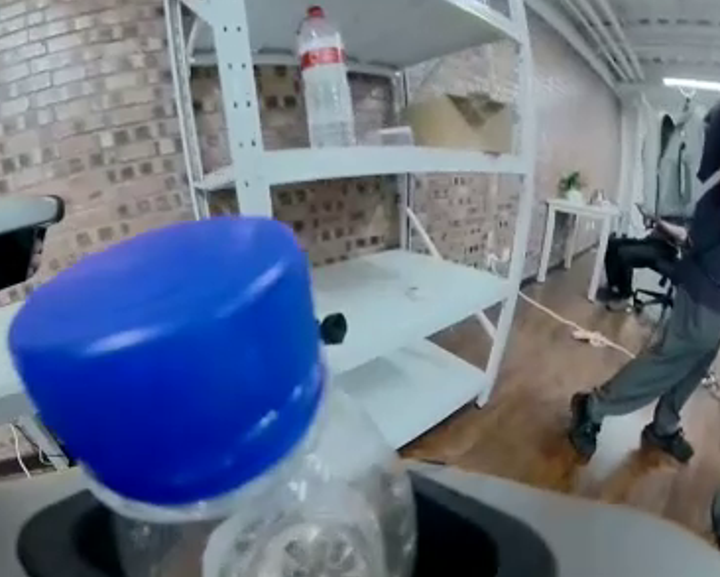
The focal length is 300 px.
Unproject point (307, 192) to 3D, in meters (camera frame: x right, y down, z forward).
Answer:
(-0.199, -0.393, 1.169)

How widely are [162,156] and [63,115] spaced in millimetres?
359

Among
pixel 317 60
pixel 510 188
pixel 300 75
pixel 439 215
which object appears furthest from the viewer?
pixel 510 188

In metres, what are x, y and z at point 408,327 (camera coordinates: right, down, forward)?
(0.127, 0.101, 0.791)

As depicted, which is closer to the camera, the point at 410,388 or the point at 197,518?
the point at 197,518

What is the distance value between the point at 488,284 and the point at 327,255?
0.66m

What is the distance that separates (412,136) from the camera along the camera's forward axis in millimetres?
760

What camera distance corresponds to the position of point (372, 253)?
146.7 centimetres

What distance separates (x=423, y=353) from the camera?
1.42 m

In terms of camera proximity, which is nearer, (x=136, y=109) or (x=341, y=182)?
(x=136, y=109)

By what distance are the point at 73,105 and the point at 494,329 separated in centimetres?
172.9

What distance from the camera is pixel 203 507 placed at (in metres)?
0.05

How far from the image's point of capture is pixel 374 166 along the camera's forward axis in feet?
1.85

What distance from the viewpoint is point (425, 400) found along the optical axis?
1.13m

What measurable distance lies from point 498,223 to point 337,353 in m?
1.88

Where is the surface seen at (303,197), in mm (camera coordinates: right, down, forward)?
(-215, -368, 1164)

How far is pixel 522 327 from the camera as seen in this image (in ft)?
6.55

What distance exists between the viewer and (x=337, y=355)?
67.0cm

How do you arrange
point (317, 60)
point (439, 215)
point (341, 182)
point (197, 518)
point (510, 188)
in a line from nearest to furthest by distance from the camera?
point (197, 518), point (317, 60), point (341, 182), point (439, 215), point (510, 188)

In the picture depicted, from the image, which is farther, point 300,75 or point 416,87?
point 416,87

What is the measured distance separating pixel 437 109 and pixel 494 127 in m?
0.17

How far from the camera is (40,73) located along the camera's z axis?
460 millimetres

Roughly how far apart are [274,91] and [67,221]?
0.87 meters
